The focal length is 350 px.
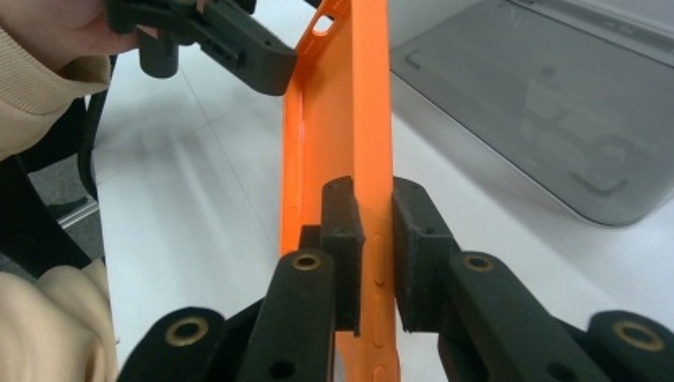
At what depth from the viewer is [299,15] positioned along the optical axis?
15.51 inches

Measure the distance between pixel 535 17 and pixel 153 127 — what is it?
35.6 cm

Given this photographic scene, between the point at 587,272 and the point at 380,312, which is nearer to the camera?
the point at 380,312

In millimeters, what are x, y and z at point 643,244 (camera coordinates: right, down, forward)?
(158, 28, 179)

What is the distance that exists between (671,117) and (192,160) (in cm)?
33.6

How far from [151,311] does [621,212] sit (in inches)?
10.89

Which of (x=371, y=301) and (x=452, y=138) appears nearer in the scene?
(x=371, y=301)

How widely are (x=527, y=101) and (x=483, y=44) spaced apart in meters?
0.076

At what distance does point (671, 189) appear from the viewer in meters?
0.190

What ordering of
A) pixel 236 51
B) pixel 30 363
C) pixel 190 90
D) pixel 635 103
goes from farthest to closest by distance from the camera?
1. pixel 190 90
2. pixel 30 363
3. pixel 635 103
4. pixel 236 51

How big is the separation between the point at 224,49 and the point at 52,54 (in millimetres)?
159

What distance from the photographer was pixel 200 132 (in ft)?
1.020

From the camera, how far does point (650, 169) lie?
0.653ft

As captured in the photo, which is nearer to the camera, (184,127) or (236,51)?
(236,51)

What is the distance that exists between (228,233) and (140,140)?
152mm

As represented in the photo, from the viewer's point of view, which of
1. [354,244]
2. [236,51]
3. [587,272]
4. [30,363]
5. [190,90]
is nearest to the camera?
[354,244]

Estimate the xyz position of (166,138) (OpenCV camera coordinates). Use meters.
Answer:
(-0.153, -0.047, 0.316)

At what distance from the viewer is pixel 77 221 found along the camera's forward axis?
1.428 metres

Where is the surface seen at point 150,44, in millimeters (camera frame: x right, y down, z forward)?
(-113, -88, 213)

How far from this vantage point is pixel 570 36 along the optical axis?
0.914 ft

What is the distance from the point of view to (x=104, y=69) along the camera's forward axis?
0.855 ft

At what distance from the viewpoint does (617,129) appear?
0.220 metres

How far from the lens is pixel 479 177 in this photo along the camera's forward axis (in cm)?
22.3
